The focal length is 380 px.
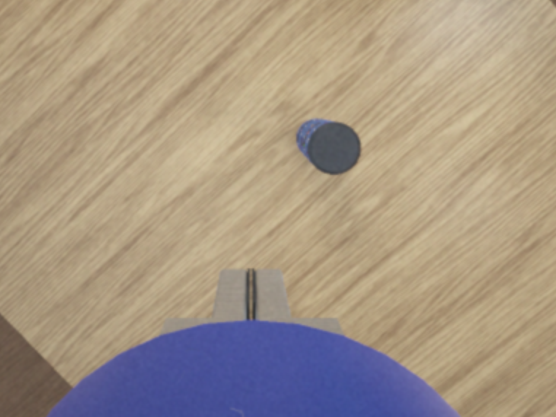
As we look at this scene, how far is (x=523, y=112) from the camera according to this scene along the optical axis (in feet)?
1.661

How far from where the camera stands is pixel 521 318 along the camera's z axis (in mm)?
581

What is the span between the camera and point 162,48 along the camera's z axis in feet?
1.510

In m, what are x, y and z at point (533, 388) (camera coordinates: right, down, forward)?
(0.342, 0.234, 0.609)

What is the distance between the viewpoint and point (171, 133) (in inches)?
19.33

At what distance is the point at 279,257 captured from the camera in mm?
544

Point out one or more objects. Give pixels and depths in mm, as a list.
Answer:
- can [329,145]: 372 mm

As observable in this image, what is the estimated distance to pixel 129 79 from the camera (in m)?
0.469

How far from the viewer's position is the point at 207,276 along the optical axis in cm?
54.7

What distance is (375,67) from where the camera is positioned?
481 millimetres

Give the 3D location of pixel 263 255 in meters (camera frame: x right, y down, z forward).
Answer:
(-0.024, 0.059, 0.543)
